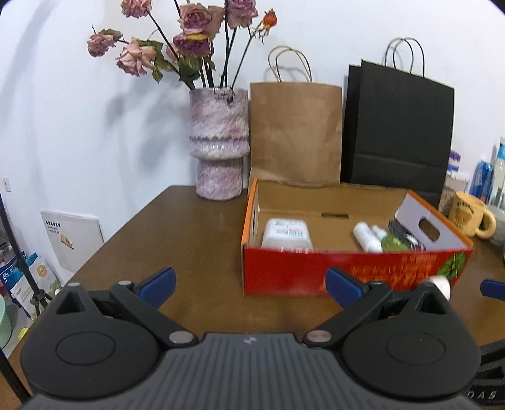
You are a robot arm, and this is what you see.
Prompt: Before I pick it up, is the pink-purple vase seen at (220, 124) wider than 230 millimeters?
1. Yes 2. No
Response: 2.

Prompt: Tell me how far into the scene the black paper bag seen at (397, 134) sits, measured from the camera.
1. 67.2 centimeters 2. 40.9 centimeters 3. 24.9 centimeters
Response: 2.

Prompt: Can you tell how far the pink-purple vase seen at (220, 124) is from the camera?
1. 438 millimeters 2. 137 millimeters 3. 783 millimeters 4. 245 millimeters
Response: 1.

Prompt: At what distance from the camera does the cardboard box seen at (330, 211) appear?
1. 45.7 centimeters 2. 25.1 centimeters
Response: 1.

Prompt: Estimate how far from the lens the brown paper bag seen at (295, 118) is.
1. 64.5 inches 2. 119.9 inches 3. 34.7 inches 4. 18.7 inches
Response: 4.

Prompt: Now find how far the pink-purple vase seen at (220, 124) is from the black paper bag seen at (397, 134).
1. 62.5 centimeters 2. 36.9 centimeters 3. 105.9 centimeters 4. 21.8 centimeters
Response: 2.

